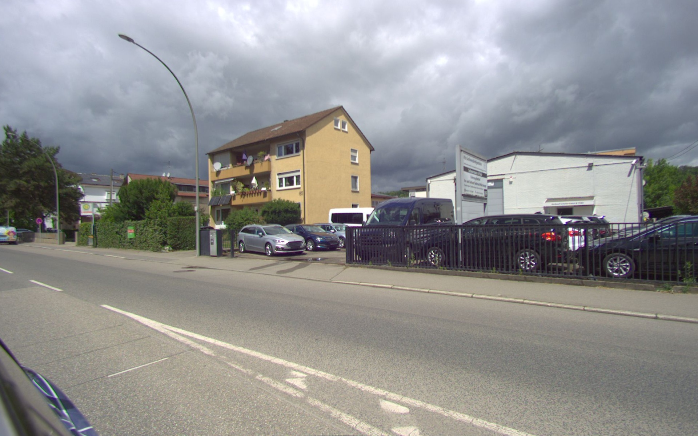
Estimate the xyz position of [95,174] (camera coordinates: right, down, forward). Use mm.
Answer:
(-53344, -8886, 77969)

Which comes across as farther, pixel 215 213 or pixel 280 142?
pixel 215 213

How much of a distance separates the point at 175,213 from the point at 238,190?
1307cm

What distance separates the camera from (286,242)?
16712 mm

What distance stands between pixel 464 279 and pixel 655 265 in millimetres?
4186

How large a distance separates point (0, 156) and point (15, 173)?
2.20 metres

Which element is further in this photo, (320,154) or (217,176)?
(217,176)

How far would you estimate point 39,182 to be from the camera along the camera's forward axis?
40621mm

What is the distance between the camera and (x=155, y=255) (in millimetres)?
19879

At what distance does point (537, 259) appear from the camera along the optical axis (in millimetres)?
9113

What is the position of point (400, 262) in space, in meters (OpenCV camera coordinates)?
(2.08, 1.62, 13.21)

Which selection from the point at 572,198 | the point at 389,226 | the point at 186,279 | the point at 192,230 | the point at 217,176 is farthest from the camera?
the point at 217,176

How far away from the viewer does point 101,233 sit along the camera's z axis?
2778cm

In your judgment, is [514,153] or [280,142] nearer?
[514,153]

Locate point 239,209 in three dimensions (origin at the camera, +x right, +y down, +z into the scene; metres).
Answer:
(-10.91, -0.72, 37.88)

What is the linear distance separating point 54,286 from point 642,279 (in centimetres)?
1400

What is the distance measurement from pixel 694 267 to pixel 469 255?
4559 mm

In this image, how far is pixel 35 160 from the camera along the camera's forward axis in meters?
39.8

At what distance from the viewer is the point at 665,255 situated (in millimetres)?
7977

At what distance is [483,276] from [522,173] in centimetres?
2172

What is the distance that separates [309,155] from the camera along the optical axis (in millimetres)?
30814

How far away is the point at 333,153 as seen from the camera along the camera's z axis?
110 ft

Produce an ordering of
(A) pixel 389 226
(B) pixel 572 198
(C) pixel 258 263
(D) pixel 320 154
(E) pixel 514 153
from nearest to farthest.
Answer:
1. (A) pixel 389 226
2. (C) pixel 258 263
3. (B) pixel 572 198
4. (E) pixel 514 153
5. (D) pixel 320 154
